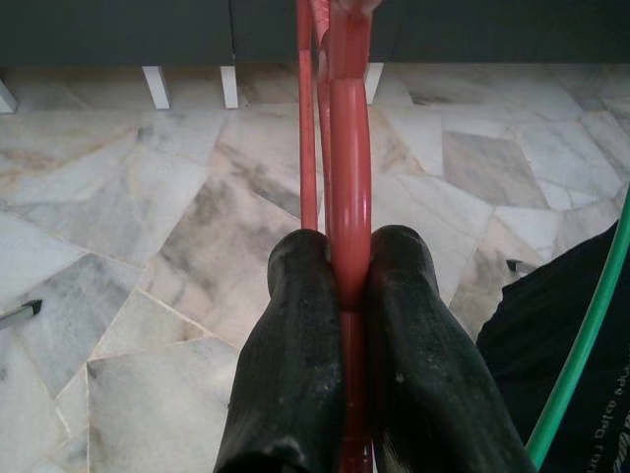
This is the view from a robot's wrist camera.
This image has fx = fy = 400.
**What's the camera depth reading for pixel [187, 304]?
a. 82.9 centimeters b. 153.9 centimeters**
a

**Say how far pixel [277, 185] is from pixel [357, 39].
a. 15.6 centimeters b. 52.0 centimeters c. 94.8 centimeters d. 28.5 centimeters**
c

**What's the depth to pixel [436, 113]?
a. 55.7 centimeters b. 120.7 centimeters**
b

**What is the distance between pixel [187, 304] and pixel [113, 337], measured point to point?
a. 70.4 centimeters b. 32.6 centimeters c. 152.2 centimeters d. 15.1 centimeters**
d

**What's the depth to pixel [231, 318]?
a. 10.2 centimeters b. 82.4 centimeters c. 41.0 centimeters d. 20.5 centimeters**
b

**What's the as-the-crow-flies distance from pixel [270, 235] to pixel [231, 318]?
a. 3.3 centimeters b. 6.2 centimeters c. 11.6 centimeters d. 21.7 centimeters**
d

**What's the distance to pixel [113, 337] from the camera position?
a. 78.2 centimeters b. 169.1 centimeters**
a

